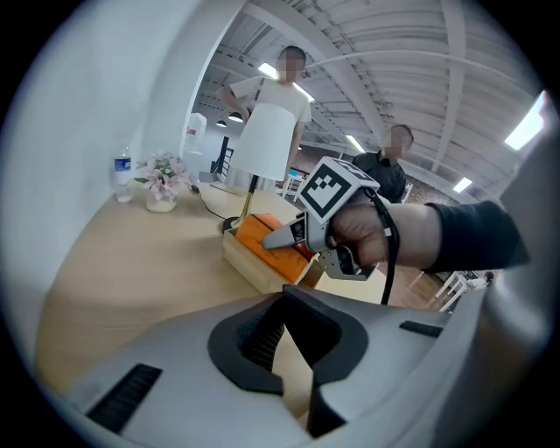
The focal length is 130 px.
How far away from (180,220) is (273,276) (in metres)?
0.35

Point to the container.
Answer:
(255, 269)

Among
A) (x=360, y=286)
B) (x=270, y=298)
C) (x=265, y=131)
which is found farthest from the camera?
(x=360, y=286)

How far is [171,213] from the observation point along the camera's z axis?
36.4cm

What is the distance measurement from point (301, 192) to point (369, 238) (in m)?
0.10

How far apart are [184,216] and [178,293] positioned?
0.28 metres

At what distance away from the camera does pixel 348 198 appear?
126 millimetres

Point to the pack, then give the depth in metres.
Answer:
[251,231], 0.246 metres

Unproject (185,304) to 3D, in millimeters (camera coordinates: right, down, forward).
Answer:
(-160, 136, 174)

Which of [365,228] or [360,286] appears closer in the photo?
[365,228]

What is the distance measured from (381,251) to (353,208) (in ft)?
0.19

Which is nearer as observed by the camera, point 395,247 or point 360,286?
point 395,247

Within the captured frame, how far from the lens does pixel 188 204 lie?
0.45m

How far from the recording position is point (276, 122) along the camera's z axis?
0.855ft

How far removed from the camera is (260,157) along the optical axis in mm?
277

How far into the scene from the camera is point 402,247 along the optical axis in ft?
0.36

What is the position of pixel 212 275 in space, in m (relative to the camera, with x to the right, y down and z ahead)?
(-0.142, 0.107, 0.245)

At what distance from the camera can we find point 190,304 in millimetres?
178

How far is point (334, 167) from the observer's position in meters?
0.14
